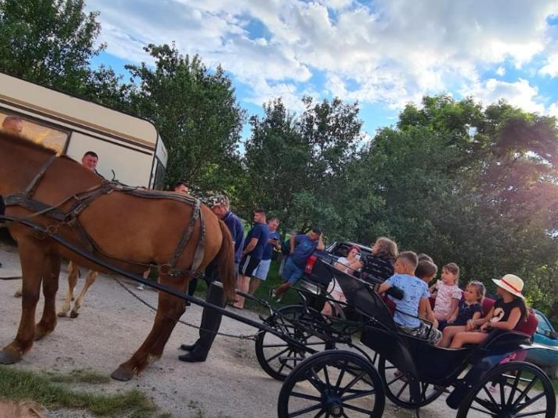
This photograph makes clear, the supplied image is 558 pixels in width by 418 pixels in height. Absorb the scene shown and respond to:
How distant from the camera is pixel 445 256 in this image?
39.5ft

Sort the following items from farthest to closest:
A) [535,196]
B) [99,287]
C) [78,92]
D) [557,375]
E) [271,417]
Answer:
[535,196] > [78,92] > [557,375] > [99,287] > [271,417]

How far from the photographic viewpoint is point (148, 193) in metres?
4.09

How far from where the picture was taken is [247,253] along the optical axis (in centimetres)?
789

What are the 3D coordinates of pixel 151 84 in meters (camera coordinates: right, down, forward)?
(-3.87, -3.71, 12.51)

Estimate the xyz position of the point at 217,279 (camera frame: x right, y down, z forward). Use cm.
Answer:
(-72, 84, 464)

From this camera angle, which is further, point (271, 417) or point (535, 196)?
point (535, 196)

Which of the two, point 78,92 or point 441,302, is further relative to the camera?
point 78,92

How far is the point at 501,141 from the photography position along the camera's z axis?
2210 centimetres

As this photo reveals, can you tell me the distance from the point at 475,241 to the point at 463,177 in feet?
10.8

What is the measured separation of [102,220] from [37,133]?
4.95 metres

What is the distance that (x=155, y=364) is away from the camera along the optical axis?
14.5 ft

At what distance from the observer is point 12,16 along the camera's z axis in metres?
13.6

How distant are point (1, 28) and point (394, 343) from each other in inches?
558

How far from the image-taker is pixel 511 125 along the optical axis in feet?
71.4

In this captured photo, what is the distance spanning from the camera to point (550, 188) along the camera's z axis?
1686 centimetres

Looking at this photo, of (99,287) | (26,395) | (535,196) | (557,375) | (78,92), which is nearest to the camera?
(26,395)

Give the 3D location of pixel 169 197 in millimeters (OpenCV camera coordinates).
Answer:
(-1138, -99, 4179)

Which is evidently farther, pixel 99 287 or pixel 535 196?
pixel 535 196

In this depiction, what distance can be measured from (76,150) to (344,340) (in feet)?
21.6

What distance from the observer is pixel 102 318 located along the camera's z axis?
214 inches

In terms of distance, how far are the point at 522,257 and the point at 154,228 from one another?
11.3 metres

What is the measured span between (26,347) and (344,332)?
3131 millimetres
